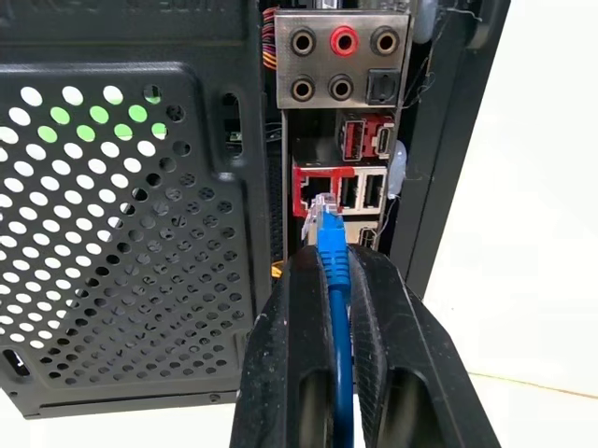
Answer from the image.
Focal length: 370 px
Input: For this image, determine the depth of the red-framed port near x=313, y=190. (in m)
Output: 0.118
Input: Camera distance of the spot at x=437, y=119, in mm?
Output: 122
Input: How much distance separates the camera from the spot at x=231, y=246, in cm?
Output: 12.0
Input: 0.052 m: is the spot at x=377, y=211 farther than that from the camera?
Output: Yes
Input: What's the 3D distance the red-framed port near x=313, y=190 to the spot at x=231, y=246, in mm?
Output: 32
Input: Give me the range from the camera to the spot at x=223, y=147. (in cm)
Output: 10.3
